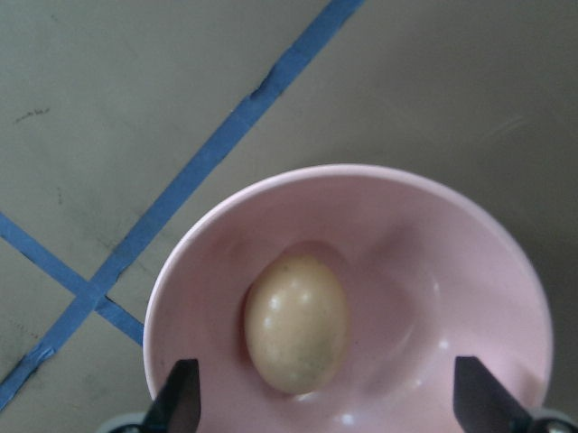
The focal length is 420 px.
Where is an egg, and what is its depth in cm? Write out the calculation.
Pixel: (295, 307)
Opposite edges: (296, 255), (296, 393)
Size in the image = 393 - 255 = 138 px
Physical size ≈ 5.6 cm
Depth = focal length * physical size / size in the image = 420 * 5.6 / 138 = 17.0 cm
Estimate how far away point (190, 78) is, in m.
0.174
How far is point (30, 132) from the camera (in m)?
0.183
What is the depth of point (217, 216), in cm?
12.9
